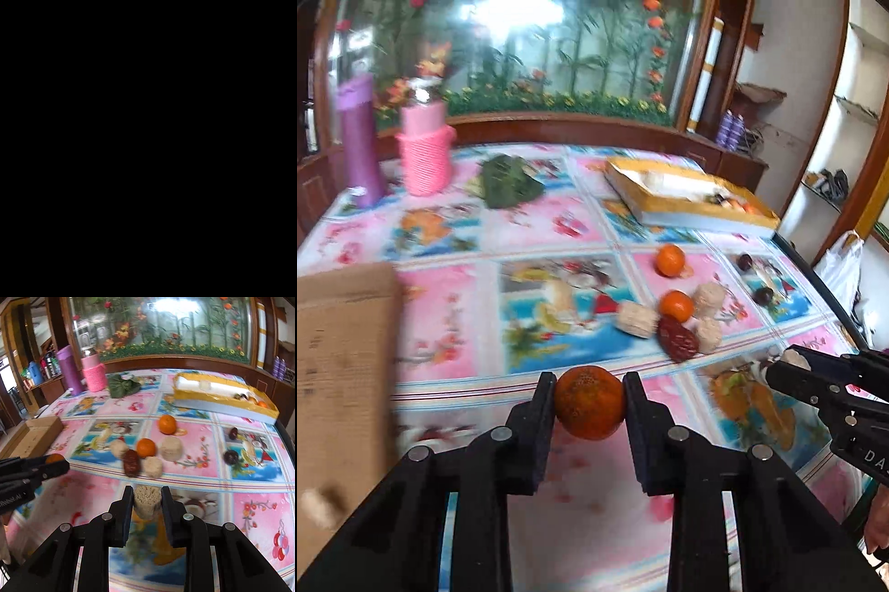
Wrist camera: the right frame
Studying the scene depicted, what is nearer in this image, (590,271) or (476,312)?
(476,312)

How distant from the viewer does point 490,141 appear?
104.0 cm

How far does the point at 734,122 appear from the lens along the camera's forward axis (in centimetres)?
115.4

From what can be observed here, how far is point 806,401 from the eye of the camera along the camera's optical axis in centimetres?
12.0

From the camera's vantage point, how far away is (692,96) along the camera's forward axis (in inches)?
44.65

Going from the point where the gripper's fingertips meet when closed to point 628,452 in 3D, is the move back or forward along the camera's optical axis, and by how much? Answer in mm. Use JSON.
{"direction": "forward", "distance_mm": 33}

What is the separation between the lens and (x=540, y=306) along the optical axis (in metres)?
0.24

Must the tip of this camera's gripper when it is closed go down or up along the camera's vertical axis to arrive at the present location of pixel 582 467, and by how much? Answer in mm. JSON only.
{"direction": "down", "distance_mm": 67}

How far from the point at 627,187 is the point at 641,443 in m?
0.37

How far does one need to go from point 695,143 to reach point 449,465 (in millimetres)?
1601

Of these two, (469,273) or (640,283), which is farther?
(640,283)

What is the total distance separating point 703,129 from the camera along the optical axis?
1.37 m

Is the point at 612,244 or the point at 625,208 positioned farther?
the point at 625,208

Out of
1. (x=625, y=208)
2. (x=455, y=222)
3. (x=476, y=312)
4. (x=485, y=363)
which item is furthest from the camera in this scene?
(x=625, y=208)

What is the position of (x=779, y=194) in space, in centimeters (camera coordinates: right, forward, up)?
(110.8, 131.8, 61.6)

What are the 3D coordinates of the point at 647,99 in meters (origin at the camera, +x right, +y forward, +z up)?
(0.281, 1.164, 1.010)

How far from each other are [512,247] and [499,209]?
0.09 meters

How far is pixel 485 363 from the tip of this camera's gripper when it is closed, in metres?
0.10

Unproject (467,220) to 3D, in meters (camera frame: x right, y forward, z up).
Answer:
(-0.159, 0.322, 0.098)

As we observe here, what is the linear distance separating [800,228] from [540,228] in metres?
1.46

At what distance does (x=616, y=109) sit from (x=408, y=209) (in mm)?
1216

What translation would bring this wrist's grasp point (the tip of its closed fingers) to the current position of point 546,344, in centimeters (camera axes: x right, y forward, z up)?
(-3.5, 8.5, 0.2)

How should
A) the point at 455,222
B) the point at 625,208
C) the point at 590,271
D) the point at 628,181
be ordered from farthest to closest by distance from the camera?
the point at 625,208 → the point at 628,181 → the point at 455,222 → the point at 590,271

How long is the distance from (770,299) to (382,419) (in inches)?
15.24

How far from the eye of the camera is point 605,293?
264 millimetres

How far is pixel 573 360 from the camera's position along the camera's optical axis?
0.21m

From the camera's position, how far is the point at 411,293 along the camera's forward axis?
22.5cm
